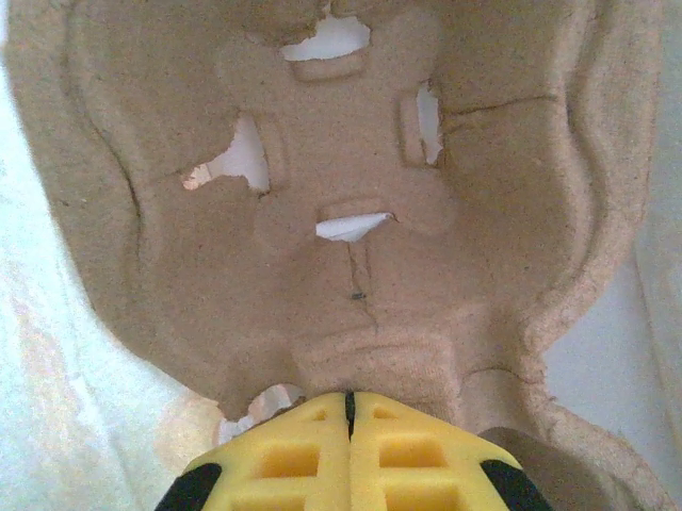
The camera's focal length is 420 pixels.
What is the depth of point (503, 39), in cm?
8.9
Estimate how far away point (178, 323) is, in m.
0.094
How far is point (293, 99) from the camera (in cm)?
11.0
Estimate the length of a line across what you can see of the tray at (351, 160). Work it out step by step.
True size ~ 11.4 cm
Edges: (71, 255), (624, 255)
Size in pixels = 624 - 71 = 553 px
